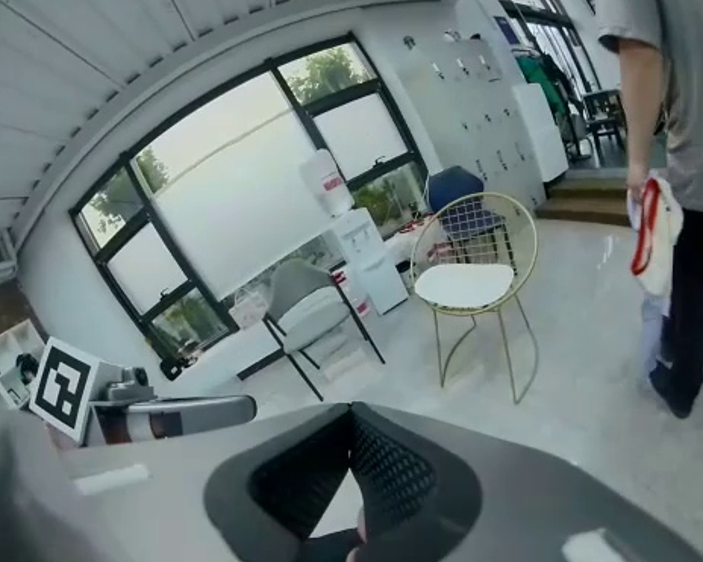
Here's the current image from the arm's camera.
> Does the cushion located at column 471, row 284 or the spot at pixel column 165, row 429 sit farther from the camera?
I think the cushion located at column 471, row 284.
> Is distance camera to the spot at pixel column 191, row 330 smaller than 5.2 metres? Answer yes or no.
yes
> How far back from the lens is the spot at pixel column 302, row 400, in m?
Roughly 1.48 metres from the viewpoint.
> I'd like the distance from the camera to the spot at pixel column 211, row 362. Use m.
2.07 metres, roughly.
